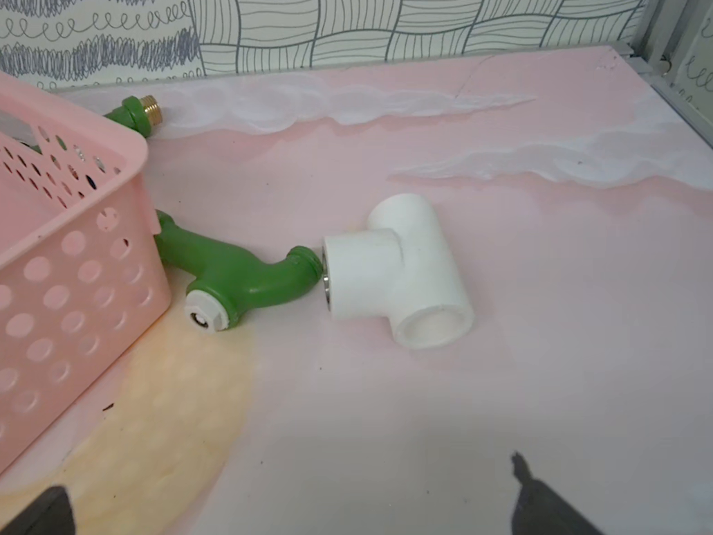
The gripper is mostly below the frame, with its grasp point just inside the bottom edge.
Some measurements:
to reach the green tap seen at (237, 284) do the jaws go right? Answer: No.
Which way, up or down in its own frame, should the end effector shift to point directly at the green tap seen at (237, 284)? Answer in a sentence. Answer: The gripper should go down.
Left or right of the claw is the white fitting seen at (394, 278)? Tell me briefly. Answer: Right, that's it.
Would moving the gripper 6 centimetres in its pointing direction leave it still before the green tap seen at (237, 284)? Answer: Yes.
